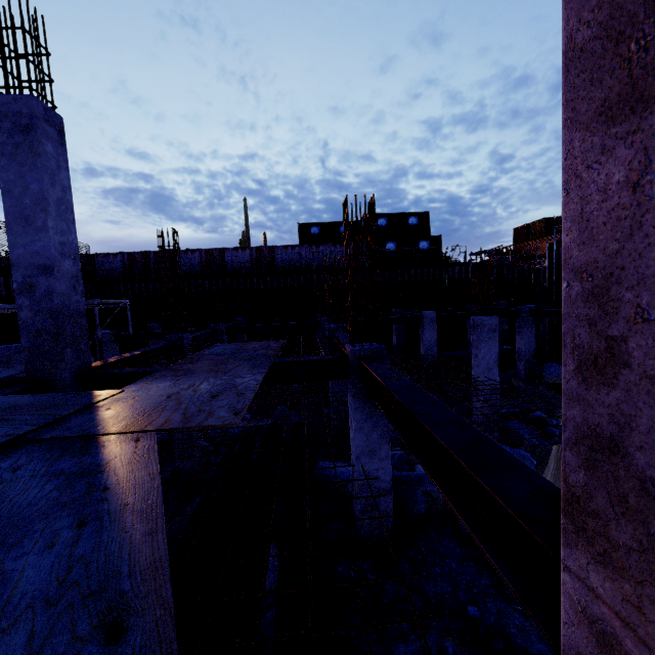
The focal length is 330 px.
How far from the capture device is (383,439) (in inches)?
217

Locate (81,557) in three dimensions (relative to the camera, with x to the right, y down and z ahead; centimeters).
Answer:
(-95, 89, 127)

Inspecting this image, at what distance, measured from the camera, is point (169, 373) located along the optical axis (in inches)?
187

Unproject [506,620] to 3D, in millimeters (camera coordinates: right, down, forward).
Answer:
(2507, 4116, 4598)

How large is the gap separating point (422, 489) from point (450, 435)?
4832 millimetres

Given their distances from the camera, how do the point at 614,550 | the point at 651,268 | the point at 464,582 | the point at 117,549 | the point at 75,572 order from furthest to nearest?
the point at 464,582 > the point at 117,549 > the point at 75,572 > the point at 614,550 > the point at 651,268

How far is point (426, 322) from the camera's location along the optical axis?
51.5 feet

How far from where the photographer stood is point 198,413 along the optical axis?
2.84 meters

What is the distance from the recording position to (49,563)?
1.25 m

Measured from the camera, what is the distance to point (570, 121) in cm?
85

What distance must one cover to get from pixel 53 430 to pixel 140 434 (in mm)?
793

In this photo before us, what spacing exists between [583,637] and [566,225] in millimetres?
1140

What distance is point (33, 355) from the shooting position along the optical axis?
4.99m

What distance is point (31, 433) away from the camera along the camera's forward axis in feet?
8.52

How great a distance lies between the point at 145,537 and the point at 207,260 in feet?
89.6

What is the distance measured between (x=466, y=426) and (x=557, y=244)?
18752mm

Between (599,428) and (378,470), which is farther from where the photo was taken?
(378,470)

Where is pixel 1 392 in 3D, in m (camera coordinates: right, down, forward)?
(-4.27, 0.85, 4.29)

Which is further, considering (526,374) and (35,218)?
(526,374)

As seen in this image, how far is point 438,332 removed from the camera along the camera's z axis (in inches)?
1014

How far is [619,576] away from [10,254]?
22.9 feet

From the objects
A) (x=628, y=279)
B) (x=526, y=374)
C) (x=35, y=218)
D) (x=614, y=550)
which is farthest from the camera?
(x=526, y=374)

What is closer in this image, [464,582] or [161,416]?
[161,416]
